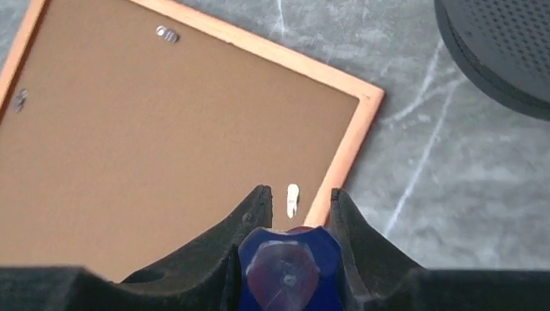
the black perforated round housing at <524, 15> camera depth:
23.3 cm
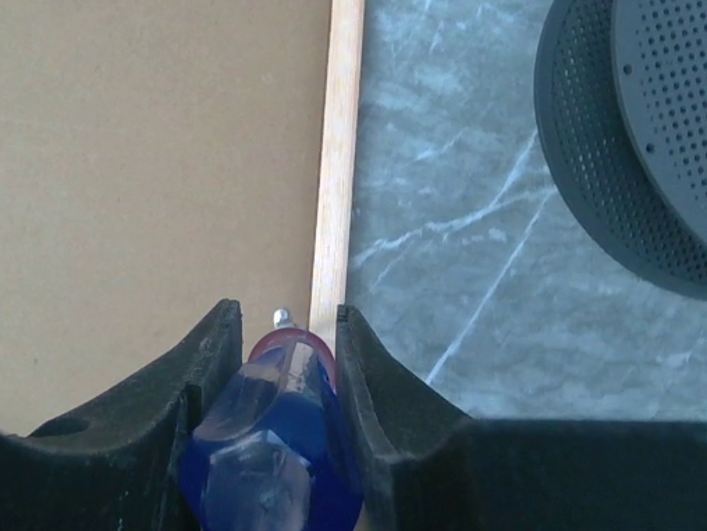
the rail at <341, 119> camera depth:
25.5 cm
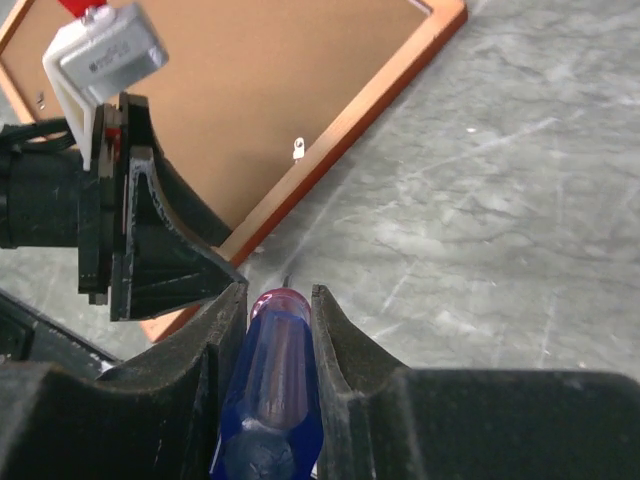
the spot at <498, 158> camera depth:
27.6 cm
